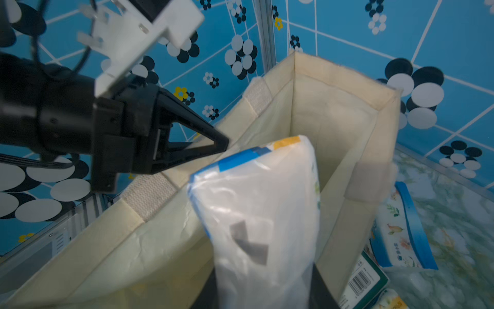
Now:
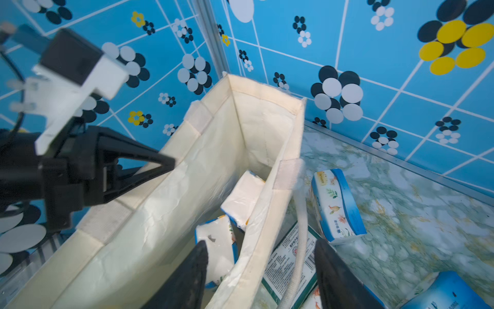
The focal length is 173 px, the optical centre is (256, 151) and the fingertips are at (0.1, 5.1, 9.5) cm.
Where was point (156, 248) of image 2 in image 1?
[193, 236]
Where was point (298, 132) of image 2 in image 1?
[386, 131]
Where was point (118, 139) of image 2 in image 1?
[176, 102]
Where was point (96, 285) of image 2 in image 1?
[130, 265]
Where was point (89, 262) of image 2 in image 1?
[127, 237]
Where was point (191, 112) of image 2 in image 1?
[251, 89]
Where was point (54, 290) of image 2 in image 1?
[91, 260]
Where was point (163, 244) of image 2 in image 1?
[201, 232]
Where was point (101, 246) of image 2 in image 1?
[142, 222]
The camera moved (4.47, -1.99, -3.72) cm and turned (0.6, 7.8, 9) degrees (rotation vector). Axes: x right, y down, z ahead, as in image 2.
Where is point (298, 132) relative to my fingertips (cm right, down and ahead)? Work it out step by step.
Match in image 1: (386, 131)
Lens distortion: small
Corrected for the turn = (386, 131) rotated by (-0.6, -7.8, -9) degrees = (348, 118)
Disparity in x = 348 - 298 = 50 px
Pixels from centre = 348 - 256 = 92 px
Depth = (focal length * move right - pixels from centre * move ahead) / disparity = (173 * 4.47 - 92 * (-3.72)) / 50 = (773.31 - (-342.24)) / 50 = 1115.55 / 50 = 22.3 cm
Right of the camera ≈ 5.4 cm
Down from the camera ≈ -2.2 cm
From the fingertips = (right, down, depth) - fingertips = (5.4, -2.2, 22.3) - (0.1, 5.1, 9.5) = (5.3, -7.3, 12.8) cm
If I closed now, would that point be between the fingertips? no
